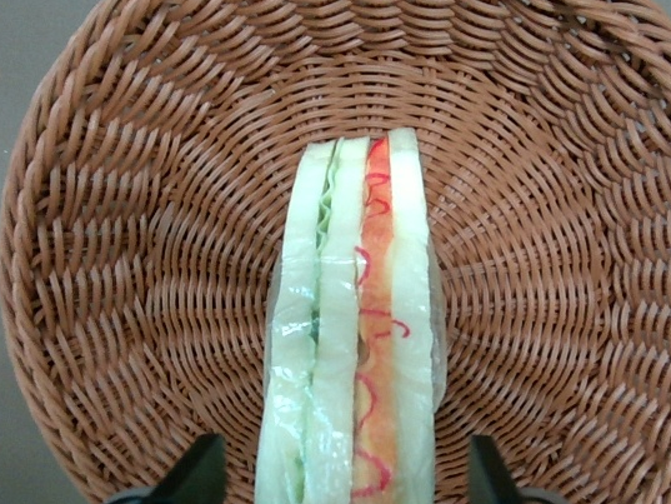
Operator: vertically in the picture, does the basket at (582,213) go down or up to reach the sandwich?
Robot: down
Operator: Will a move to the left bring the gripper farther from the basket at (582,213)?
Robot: Yes.
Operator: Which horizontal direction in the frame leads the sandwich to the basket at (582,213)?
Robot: right
